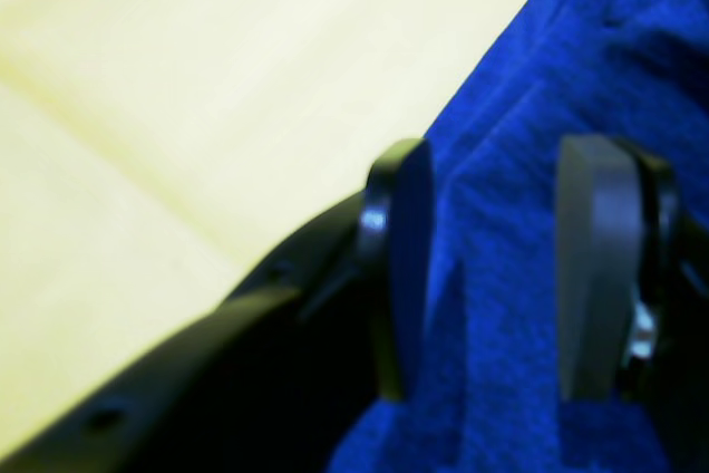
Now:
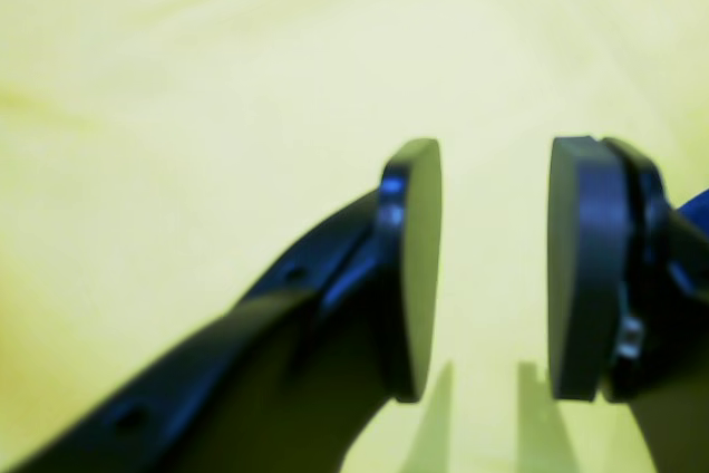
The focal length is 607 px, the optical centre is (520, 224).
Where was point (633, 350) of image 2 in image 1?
on the gripper
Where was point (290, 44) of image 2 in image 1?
out of view
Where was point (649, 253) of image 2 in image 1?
on the gripper
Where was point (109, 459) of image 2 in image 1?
on the gripper
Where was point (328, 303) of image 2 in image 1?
on the gripper
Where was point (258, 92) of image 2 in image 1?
out of view
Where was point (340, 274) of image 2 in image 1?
on the gripper
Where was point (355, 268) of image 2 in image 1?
on the gripper
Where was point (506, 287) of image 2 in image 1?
out of view
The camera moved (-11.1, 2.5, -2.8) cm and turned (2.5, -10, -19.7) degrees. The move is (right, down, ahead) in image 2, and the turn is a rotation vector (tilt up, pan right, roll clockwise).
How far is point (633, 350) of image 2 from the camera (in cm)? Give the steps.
In image 1: it moves with the camera, so can't triangulate
Estimated depth ≈ 9.4 cm
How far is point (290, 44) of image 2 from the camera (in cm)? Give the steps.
In image 1: out of view, so can't triangulate
Estimated depth ≈ 24.8 cm
